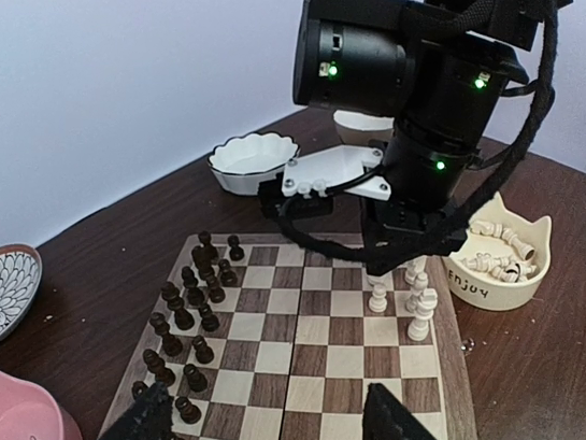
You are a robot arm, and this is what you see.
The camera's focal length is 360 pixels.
* **the board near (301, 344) offset from the fingertips along pointing direction:** 6.1 inches
* **the white pawn near (418, 328) offset left or right of the jaws:** right: 4.8 inches
* **the white pawn near (418, 328) offset from the fingertips along pointing direction:** 5.6 inches
* **lateral move to align with the board:** right: 1.1 inches
